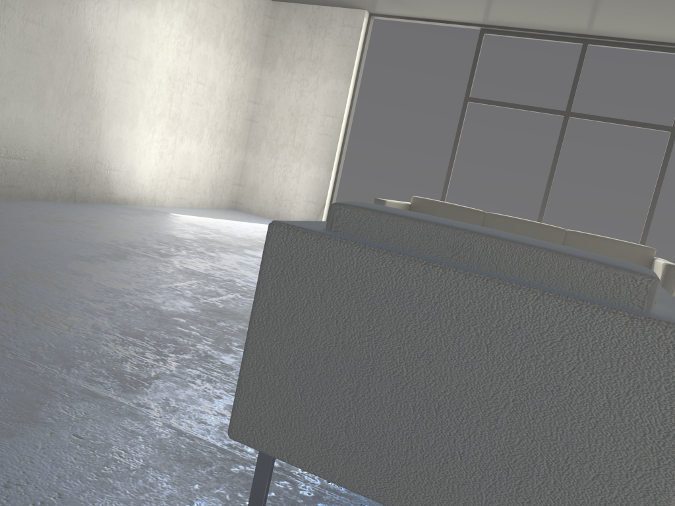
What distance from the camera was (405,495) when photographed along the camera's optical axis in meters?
1.00

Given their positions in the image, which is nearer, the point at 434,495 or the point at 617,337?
the point at 617,337

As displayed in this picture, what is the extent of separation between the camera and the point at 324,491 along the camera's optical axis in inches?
52.0

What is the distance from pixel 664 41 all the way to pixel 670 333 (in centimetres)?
562

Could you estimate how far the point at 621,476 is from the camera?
87cm

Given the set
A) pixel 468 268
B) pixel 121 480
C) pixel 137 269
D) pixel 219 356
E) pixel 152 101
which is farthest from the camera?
pixel 152 101

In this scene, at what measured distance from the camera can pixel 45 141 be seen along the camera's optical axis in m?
4.55

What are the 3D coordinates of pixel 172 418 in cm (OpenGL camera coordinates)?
(-43, -43, -151)

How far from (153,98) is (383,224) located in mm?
4982

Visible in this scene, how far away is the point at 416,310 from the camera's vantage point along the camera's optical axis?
0.98 meters

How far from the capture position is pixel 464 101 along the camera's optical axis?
20.3 ft

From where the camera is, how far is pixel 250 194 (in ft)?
23.2

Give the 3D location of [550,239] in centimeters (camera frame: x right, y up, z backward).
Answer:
(149, 9, -409)

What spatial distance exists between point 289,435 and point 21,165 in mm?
4164

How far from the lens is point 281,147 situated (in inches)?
271

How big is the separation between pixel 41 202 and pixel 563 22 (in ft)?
15.9

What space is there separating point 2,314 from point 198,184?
4562mm

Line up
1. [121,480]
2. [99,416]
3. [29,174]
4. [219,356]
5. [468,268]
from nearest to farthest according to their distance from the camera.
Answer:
1. [468,268]
2. [121,480]
3. [99,416]
4. [219,356]
5. [29,174]

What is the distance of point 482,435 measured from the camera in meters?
0.95

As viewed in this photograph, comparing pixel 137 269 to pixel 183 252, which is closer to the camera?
pixel 137 269

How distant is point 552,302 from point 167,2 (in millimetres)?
5384

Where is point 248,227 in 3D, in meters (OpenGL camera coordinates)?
(-0.88, 0.25, -5.74)

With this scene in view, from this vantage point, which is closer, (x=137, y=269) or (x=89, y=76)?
(x=137, y=269)
